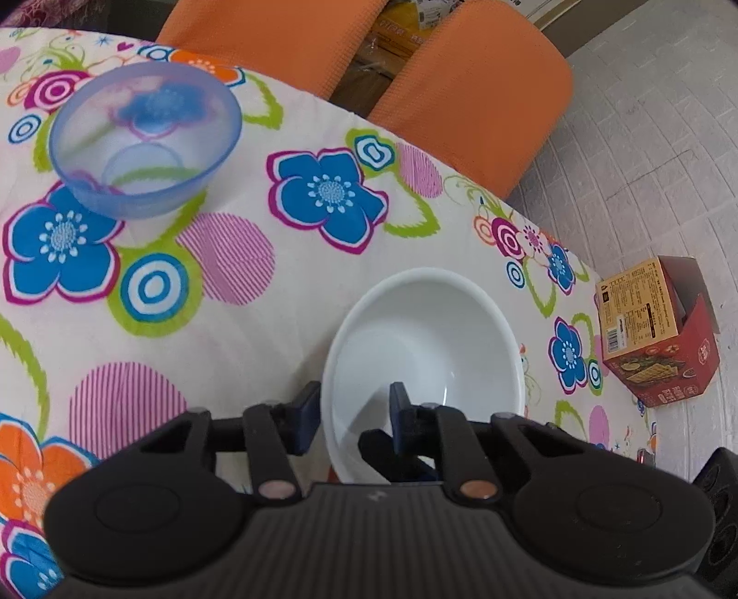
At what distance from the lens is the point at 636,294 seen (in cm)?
35.2

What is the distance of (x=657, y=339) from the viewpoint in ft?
0.985

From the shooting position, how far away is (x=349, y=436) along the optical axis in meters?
0.156

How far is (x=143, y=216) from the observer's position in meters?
0.123

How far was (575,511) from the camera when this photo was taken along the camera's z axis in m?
0.048

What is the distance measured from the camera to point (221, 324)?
150mm

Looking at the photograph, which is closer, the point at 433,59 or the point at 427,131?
the point at 433,59

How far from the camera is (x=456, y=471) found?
0.220 ft

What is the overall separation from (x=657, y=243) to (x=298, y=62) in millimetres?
767

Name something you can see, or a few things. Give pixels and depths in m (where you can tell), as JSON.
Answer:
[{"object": "white bowl", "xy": [422, 364], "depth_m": 0.187}, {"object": "see-through blue bowl", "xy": [145, 138]}, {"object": "flowery counter", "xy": [240, 258], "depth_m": 0.166}]

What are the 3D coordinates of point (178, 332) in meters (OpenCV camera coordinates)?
(-0.092, 0.012, 0.137)

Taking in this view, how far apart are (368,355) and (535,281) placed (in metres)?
0.225

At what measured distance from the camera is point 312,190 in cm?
20.7

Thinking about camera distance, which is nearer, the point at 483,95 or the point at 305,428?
the point at 305,428

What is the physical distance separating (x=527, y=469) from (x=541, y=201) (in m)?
0.914

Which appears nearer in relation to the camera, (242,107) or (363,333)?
(363,333)

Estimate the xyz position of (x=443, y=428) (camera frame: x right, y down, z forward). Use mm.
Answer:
(17, 33, 88)

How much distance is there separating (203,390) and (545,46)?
81.3 cm
